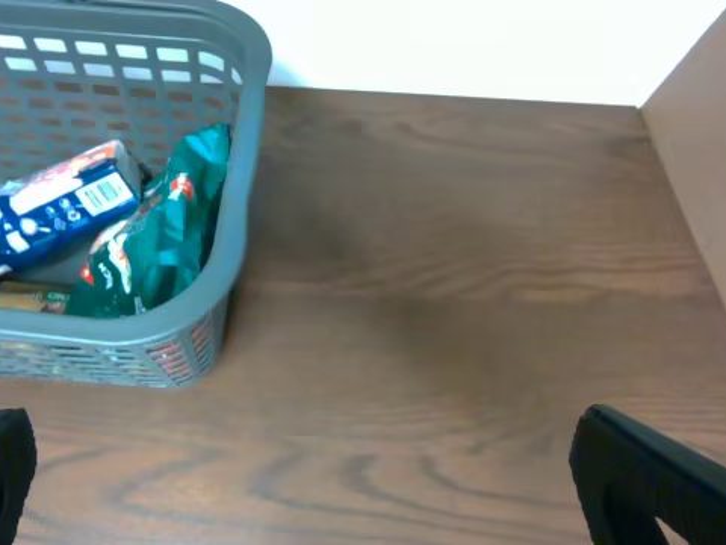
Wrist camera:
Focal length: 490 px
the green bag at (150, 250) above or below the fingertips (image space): above
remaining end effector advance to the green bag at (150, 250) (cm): 29
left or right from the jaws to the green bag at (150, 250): left
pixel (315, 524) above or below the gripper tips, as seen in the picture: below
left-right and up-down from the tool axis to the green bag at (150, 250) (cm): 13 to the left / 7 down
